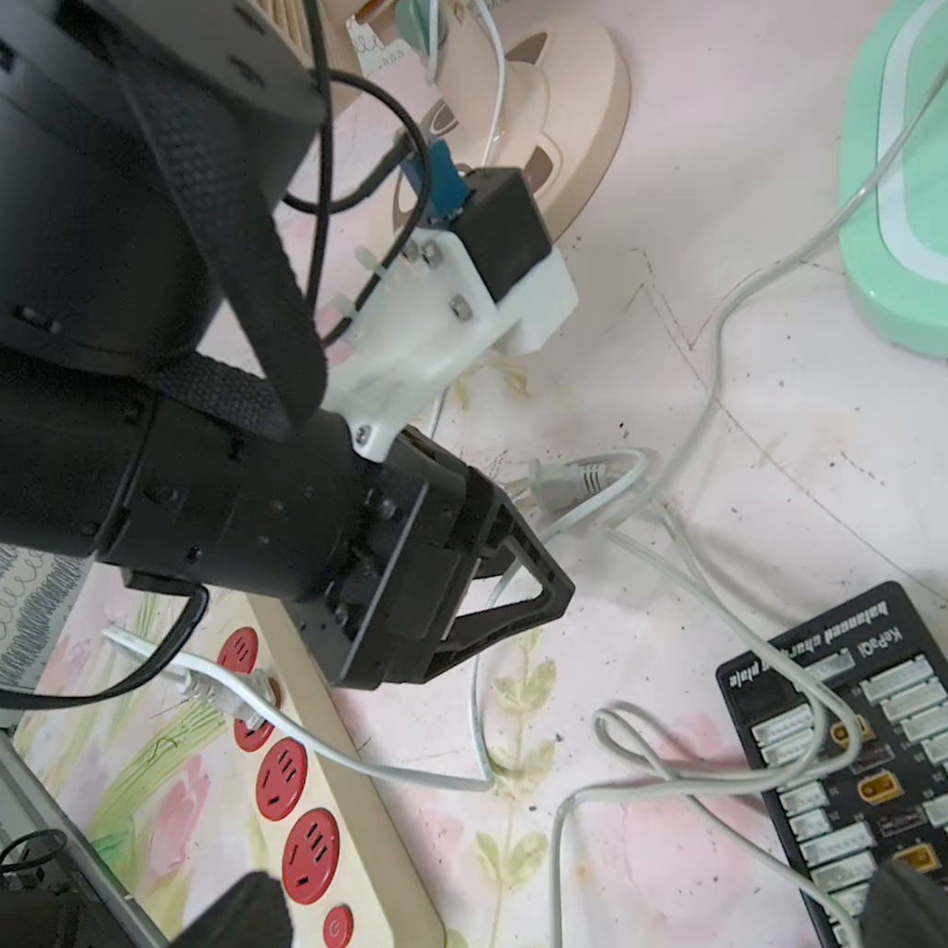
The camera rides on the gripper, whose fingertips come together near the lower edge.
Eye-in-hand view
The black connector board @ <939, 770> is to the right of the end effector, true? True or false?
True.

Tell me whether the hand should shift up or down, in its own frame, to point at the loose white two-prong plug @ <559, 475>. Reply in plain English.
In the end effector's frame, pointing straight at the loose white two-prong plug @ <559, 475> requires the gripper to move down.

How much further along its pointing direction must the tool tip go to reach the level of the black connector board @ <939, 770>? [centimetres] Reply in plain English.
Measured along the approach axis, the fingertips are short of the black connector board @ <939, 770> by 7.1cm.

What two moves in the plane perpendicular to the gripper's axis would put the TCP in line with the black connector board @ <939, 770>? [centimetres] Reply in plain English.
To center the black connector board @ <939, 770> on the tool axis, the gripper moves 10.6cm right and 4.7cm down.

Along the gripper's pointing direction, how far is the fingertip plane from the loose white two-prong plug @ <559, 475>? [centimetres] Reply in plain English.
Along the tool axis, the loose white two-prong plug @ <559, 475> sits beyond the tool tip by 23.4cm.

